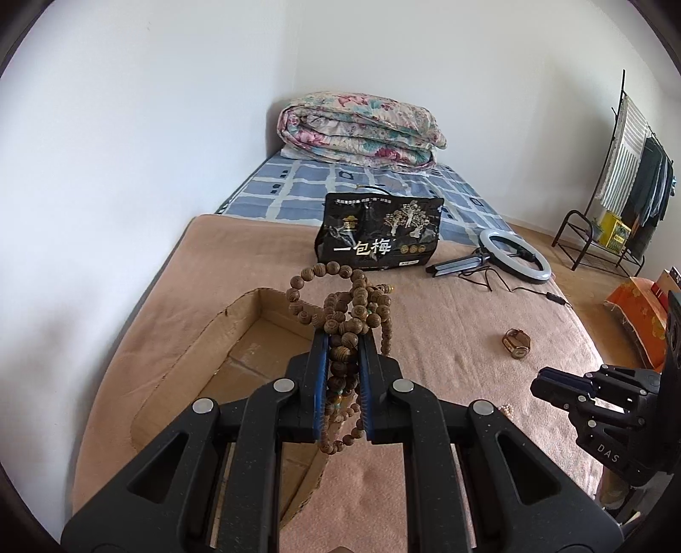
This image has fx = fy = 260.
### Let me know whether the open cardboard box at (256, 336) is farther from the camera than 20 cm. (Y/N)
Y

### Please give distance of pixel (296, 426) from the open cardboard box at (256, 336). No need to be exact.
30 cm

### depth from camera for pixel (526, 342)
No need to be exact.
38 cm

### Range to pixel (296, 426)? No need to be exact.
6 cm

